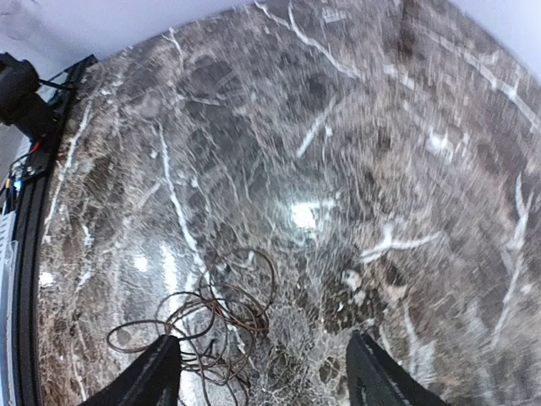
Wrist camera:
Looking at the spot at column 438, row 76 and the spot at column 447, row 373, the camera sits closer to the spot at column 447, row 373.
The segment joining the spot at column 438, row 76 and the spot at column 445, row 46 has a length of 7.9 centimeters.
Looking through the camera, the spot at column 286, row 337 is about 19.8 centimeters away.
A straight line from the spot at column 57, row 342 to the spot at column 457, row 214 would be 40.2 centimeters long.
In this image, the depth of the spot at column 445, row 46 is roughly 30.6 centimeters.
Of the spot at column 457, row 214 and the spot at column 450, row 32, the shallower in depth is the spot at column 457, row 214.
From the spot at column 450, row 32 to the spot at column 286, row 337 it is 45.9 centimeters.
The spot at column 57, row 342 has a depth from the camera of 22.4 centimeters.
